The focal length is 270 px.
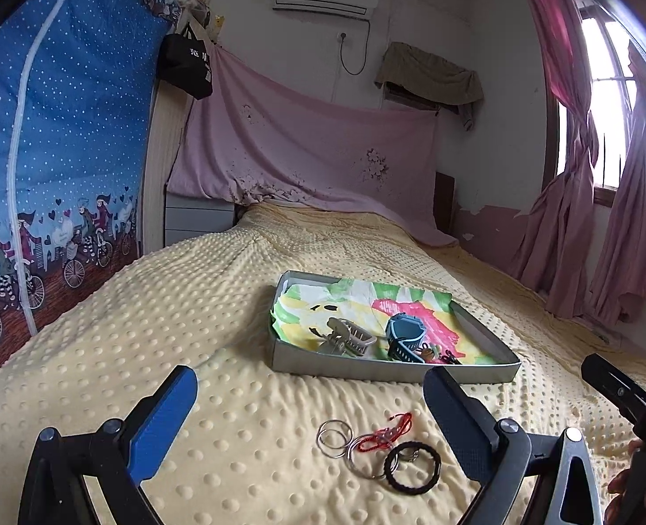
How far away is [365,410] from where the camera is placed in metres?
0.232

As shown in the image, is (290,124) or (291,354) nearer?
(291,354)

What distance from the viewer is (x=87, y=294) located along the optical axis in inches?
25.71

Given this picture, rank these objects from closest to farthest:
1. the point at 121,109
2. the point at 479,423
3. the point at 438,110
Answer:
1. the point at 479,423
2. the point at 121,109
3. the point at 438,110

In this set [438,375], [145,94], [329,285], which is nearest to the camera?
[438,375]

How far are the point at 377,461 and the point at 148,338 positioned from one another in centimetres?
26.4

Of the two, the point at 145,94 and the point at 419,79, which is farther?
the point at 419,79

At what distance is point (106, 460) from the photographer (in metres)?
0.039

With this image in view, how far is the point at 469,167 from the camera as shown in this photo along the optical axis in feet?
5.703

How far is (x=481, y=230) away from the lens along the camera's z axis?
1.579 m

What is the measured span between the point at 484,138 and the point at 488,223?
0.635 metres

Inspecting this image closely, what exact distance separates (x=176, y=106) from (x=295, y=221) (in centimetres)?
98.7

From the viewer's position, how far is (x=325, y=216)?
1402 mm

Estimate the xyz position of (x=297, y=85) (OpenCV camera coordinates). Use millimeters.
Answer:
(-161, -1266, 1639)

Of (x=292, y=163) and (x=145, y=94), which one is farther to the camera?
(x=292, y=163)

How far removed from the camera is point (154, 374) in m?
0.200

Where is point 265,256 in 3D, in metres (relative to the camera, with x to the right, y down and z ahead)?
(-0.131, -0.015, 0.620)

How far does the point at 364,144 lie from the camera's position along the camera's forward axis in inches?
68.87

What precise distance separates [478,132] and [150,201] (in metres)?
2.168

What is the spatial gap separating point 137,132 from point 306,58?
1.365 meters

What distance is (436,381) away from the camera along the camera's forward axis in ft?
0.297

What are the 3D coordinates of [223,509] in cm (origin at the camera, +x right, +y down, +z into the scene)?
(-6.2, 15.4, 10.9)

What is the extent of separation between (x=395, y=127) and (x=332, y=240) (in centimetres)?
130.1
